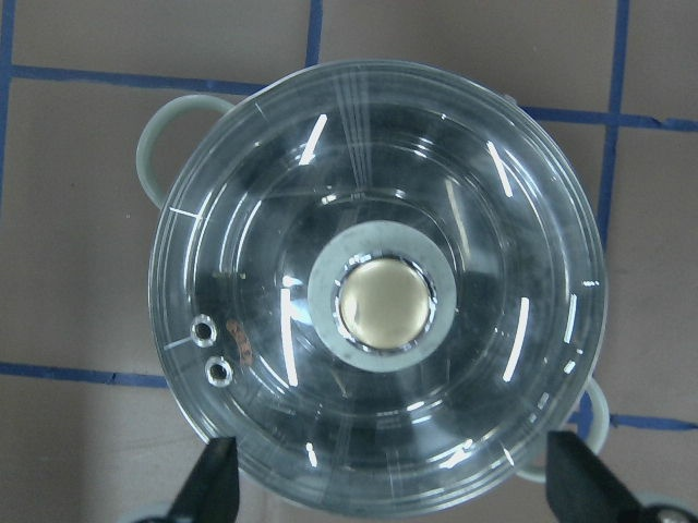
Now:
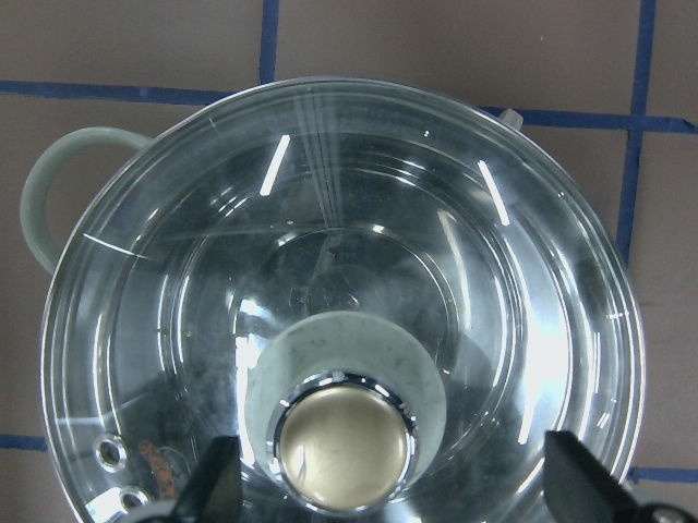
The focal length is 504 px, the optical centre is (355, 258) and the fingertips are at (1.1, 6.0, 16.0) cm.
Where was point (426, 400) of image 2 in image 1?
[442, 286]
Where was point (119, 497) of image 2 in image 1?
[208, 367]
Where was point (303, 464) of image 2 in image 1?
[356, 312]
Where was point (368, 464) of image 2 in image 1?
[401, 313]
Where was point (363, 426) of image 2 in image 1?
[398, 286]
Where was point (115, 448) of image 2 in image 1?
[207, 327]
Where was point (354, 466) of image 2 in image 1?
[392, 315]
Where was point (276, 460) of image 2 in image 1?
[336, 314]
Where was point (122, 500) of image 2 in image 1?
[211, 369]
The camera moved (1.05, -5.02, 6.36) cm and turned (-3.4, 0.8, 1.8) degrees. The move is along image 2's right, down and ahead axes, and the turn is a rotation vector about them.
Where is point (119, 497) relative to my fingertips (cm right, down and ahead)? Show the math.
Same point in image 1: (208, 367)
Lens distortion: small
With the camera's turn undone = (208, 367) rotated by (3.4, -0.8, -1.8) degrees = (205, 341)
Disparity in y = 341 - 497 = -156 px
Pixels from centre = 341 - 258 = 83 px
Depth = (focal length * move down - pixels from centre * move ahead) / disparity = (504 * (-5.02) - 83 * 6.36) / (-156) = (-2530.08 - 527.88) / (-156) = -3057.96 / (-156) = 19.6 cm
Right of the camera = (x - centre x) * depth / focal length = (119 - 355) * 19.6 / 504 = -9.2 cm
Down from the camera = (y - centre y) * depth / focal length = (497 - 258) * 19.6 / 504 = 9.3 cm
From the fingertips = (right, down, depth) - fingertips = (-9.2, 9.3, 19.6) - (1.1, 6.0, 16.0) = (-10.3, 3.3, 3.6) cm
Would the fingertips close on that exact spot? no
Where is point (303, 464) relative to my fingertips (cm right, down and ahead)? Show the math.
Same point in image 1: (356, 312)
Lens distortion: small
With the camera's turn undone = (356, 312) rotated by (3.4, -0.8, -1.8) degrees = (350, 282)
Disparity in y = 282 - 464 = -182 px
Pixels from centre = 282 - 258 = 24 px
Depth = (focal length * move down - pixels from centre * move ahead) / disparity = (504 * (-5.02) - 24 * 6.36) / (-182) = (-2530.08 - 152.64) / (-182) = -2682.72 / (-182) = 14.7 cm
Right of the camera = (x - centre x) * depth / focal length = (303 - 355) * 14.7 / 504 = -1.5 cm
Down from the camera = (y - centre y) * depth / focal length = (464 - 258) * 14.7 / 504 = 6.0 cm
From the fingertips = (right, down, depth) - fingertips = (-1.5, 6.0, 14.7) - (1.1, 6.0, 16.0) = (-2.6, 0.0, -1.3) cm
Would the fingertips close on that exact spot? maybe
